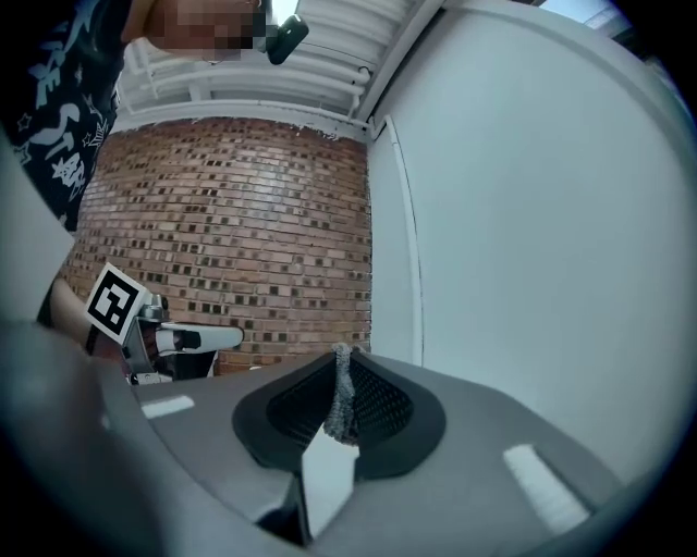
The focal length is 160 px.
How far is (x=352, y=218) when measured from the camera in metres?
1.016

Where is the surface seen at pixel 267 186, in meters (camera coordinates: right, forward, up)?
(-0.473, 0.856, 0.521)

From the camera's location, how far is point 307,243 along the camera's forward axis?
889mm

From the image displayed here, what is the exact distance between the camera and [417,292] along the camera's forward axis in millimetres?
599

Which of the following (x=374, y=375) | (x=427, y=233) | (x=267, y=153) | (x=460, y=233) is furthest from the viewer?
(x=267, y=153)

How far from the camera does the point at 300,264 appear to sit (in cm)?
85.4

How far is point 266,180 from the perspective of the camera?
2.818ft

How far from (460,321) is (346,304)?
1.924 feet

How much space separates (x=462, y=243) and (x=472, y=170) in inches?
9.57

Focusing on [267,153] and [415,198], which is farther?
[267,153]

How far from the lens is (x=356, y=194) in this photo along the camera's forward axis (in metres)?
1.062

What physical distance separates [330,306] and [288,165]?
929 millimetres

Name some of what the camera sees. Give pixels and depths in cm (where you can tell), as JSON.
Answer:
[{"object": "brick wall", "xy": [217, 239], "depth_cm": 71.5}, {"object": "cloth", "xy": [342, 397]}]

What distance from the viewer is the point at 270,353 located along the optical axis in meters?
0.723

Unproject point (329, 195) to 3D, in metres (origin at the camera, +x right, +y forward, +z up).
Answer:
(-0.111, 0.989, 0.505)

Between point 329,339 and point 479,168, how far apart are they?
96.3 centimetres

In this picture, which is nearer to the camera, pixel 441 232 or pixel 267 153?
pixel 441 232

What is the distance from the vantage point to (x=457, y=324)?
437mm
